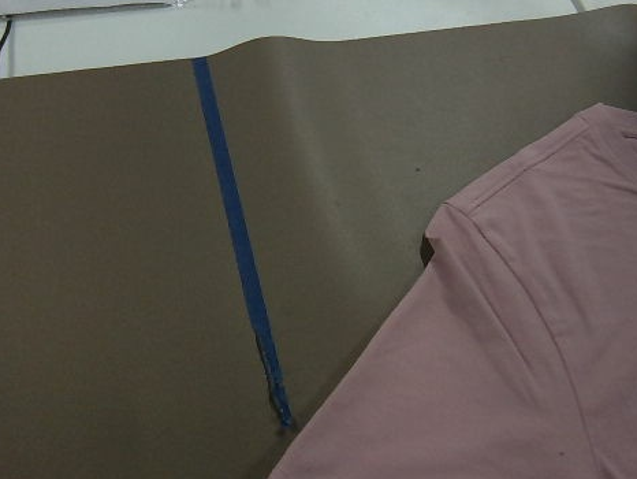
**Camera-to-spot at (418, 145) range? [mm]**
417 millimeters

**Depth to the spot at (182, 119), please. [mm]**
409 millimeters

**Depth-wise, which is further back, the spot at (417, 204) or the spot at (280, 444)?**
the spot at (417, 204)

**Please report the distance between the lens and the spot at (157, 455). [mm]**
312 millimeters

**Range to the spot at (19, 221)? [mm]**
366 millimeters

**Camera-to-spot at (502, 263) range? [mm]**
378 millimeters

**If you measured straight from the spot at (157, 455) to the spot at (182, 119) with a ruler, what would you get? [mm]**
205 millimeters

